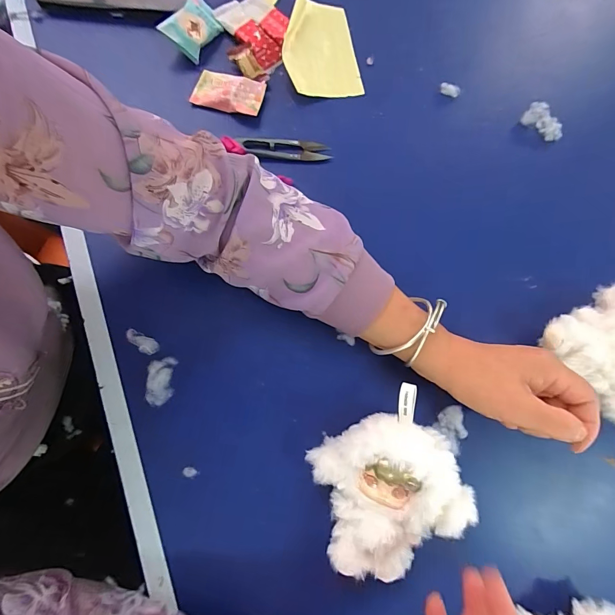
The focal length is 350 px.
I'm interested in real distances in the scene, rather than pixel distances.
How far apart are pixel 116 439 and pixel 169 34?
40.9cm

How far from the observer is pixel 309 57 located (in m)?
0.392

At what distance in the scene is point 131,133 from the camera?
0.222 metres

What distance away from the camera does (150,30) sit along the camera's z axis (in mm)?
375

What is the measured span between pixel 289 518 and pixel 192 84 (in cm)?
45.5

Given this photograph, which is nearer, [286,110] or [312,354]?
[312,354]

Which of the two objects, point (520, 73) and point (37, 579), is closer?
point (37, 579)

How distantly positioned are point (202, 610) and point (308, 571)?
0.293ft

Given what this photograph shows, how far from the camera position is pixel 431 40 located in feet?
1.429

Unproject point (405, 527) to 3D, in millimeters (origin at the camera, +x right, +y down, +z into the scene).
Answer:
(76, 172, 276)

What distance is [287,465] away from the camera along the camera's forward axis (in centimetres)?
32.5

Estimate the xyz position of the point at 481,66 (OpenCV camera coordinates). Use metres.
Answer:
(0.209, -0.289, 0.426)

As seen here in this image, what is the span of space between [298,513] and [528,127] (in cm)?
48.5

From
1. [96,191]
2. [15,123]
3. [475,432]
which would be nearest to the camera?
[15,123]

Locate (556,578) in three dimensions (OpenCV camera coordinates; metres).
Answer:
(0.225, 0.245, 0.321)

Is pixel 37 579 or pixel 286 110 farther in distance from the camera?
pixel 286 110

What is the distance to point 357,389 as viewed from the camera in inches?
13.01

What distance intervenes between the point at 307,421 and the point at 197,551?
138 millimetres

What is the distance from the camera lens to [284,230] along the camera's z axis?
0.291 meters

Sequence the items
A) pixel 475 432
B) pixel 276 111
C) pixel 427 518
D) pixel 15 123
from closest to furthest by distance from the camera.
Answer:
pixel 15 123
pixel 427 518
pixel 475 432
pixel 276 111

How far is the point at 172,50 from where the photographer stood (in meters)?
0.380

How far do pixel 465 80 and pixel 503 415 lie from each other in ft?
1.258

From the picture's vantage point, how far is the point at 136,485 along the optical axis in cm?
31.2
